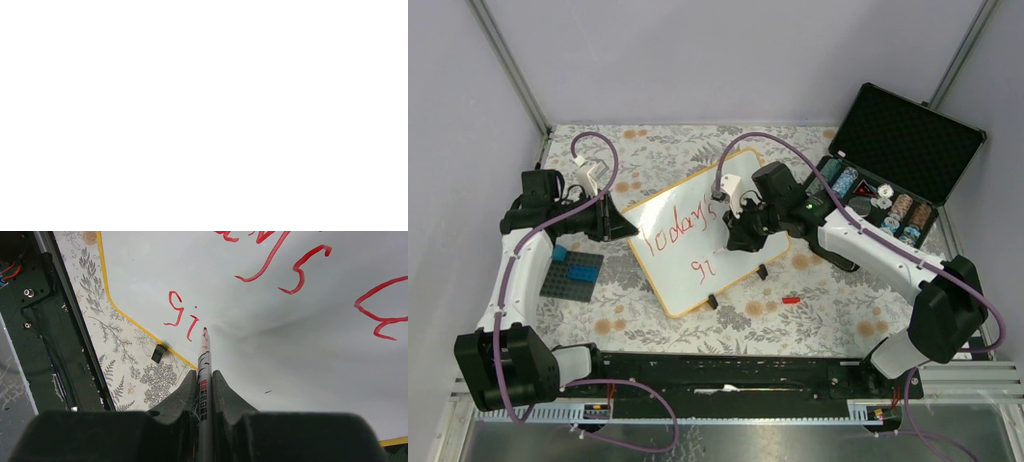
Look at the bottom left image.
Can you measure the silver marker at pixel x=204, y=358 to pixel x=89, y=319?
Answer: 271 mm
Estimate, in the real 3D scene, the distance from pixel x=17, y=268 to pixel x=270, y=272.
Answer: 417 mm
What is the distance between the camera and pixel x=17, y=268?
Answer: 342 mm
Pixel x=270, y=272 vs pixel x=89, y=319: is the first one nearer the camera?
Answer: Yes
